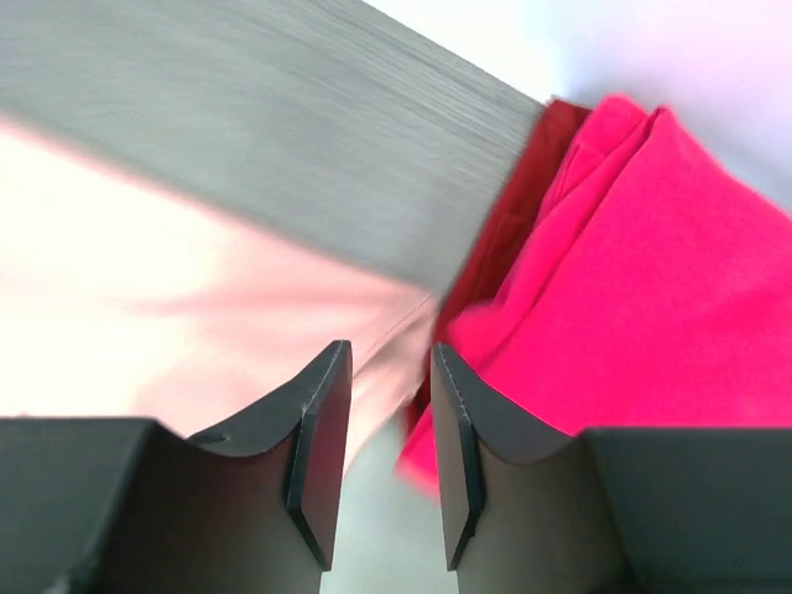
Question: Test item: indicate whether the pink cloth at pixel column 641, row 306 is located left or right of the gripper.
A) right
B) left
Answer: A) right

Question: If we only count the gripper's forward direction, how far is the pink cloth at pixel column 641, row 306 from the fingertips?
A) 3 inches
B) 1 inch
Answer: A) 3 inches

